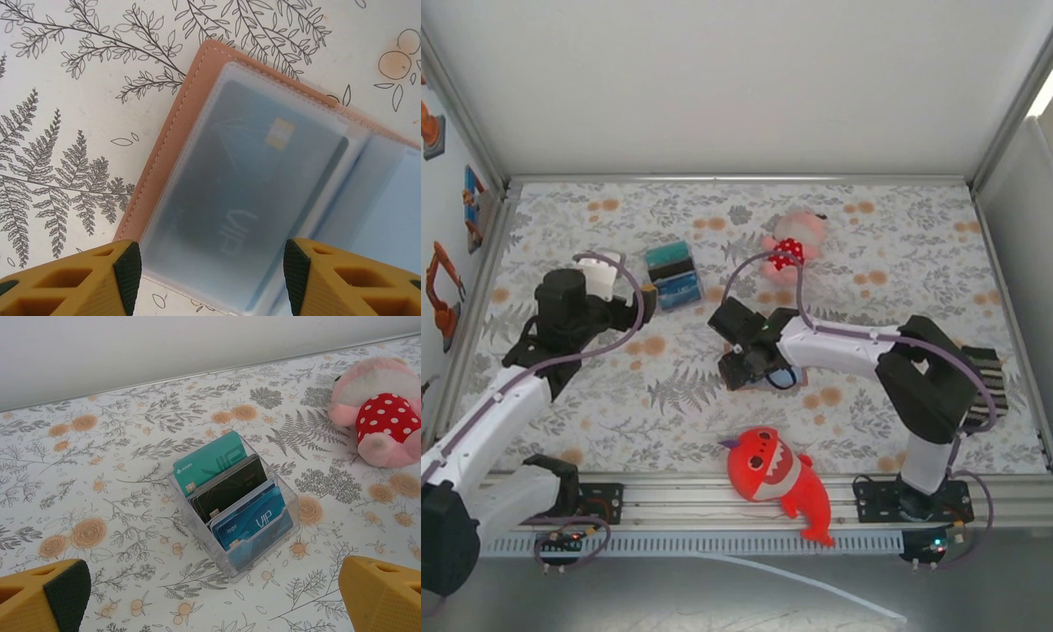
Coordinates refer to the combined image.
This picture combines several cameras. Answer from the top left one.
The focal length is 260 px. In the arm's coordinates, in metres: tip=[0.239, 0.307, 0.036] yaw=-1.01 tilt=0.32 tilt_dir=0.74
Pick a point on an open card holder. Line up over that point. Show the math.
Open card holder: pixel (164, 164)
Spot straight below the gripper: (214, 233)
Gap right in the image ≈ -0.021 m
Gap up in the image ≈ 0.029 m
Image right, in the arm's axes = (cos(yaw), sin(yaw)) = (cos(-1.01), sin(-1.01)) = (0.532, -0.847)
Image up, in the arm's axes = (-sin(yaw), cos(yaw)) = (0.847, 0.532)
Move = gap right * image right + gap up * image up = -0.021 * (0.532, -0.847) + 0.029 * (0.847, 0.532) = (0.013, 0.033) m
Goal = tip + move = (0.239, 0.307) + (0.013, 0.033) = (0.252, 0.340) m
Distance to move = sqrt(0.013^2 + 0.033^2) = 0.035 m
Lined up before moving (within 0.02 m)? 0.035 >= 0.02, so no
